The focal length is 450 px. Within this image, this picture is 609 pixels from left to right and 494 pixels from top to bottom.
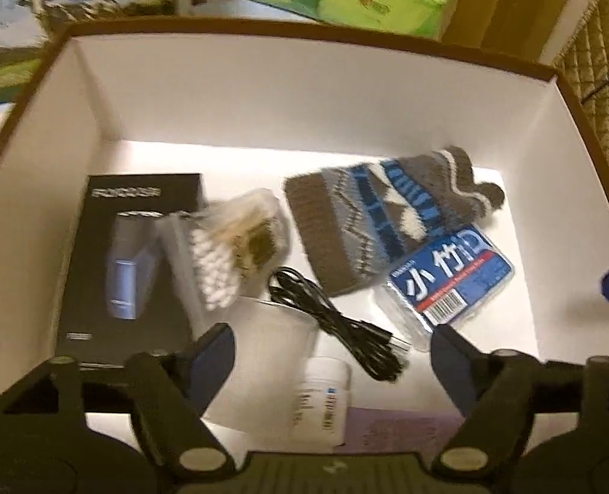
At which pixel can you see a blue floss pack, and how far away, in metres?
(451, 277), 0.266 metres

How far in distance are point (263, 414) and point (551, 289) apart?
20.3cm

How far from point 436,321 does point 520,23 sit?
69.2 cm

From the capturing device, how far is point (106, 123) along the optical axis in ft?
1.043

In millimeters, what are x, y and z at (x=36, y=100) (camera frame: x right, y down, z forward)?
(-159, -83, 219)

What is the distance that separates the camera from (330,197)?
0.976 feet

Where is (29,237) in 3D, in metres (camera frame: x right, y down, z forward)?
(-0.163, -0.004, 0.228)

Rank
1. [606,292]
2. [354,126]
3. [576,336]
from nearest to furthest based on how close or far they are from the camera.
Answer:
[606,292], [576,336], [354,126]

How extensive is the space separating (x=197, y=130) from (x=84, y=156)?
0.291 ft

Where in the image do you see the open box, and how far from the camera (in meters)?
(323,83), 0.284 meters

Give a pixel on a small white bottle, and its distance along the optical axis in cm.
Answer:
(323, 400), 23.0 cm

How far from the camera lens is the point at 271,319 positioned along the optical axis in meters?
0.256

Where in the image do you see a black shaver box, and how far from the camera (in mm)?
(131, 262), 237 mm

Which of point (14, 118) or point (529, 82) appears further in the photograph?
point (529, 82)

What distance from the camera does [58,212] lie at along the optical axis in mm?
264

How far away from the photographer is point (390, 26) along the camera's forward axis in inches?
16.03

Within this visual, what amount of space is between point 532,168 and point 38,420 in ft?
1.090

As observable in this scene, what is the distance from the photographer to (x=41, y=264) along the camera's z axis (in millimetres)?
245

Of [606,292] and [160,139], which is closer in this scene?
[606,292]

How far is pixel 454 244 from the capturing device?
0.278 m

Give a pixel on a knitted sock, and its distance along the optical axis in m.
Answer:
[376, 215], 0.286 m

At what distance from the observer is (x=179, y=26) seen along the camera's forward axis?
248mm

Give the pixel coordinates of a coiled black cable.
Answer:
[341, 322]
